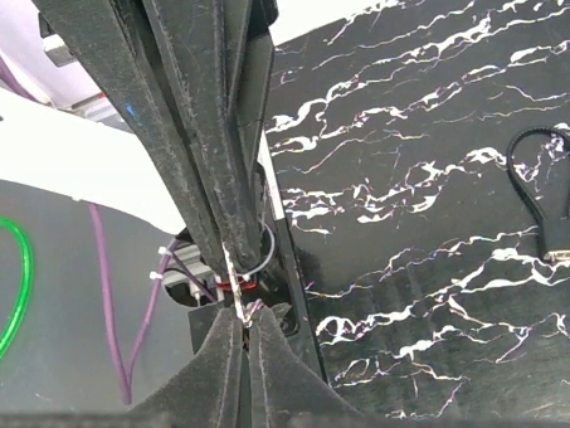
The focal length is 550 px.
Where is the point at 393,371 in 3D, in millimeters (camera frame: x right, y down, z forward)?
(95, 140, 481)

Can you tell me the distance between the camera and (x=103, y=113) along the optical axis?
74.2 centimetres

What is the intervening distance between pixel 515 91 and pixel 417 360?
293 millimetres

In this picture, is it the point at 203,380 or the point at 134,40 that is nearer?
the point at 203,380

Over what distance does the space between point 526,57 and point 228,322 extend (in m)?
0.560

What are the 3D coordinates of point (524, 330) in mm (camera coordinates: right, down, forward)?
(202, 99, 467)

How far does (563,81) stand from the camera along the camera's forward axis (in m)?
0.562

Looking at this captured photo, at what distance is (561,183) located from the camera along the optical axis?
516 mm

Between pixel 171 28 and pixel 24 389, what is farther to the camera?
pixel 24 389

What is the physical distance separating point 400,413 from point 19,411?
1.342 ft

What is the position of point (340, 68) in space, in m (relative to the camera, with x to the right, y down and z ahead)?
(0.063, -0.168, 0.652)

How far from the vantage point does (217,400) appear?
0.270 ft

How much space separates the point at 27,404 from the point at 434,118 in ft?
1.761

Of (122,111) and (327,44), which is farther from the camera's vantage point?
(327,44)

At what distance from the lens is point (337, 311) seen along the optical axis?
521 mm

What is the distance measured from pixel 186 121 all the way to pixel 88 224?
0.569 metres

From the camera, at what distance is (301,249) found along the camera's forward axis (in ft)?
1.842

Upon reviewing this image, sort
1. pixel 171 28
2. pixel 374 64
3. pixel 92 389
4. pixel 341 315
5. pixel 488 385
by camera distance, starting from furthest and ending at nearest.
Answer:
1. pixel 374 64
2. pixel 92 389
3. pixel 341 315
4. pixel 488 385
5. pixel 171 28

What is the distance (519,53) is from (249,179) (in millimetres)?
531

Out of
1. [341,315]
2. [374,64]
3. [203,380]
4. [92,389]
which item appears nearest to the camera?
[203,380]

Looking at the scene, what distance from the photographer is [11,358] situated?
0.605 meters

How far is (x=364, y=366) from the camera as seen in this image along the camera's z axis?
1.607 ft

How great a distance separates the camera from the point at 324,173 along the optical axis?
595 millimetres
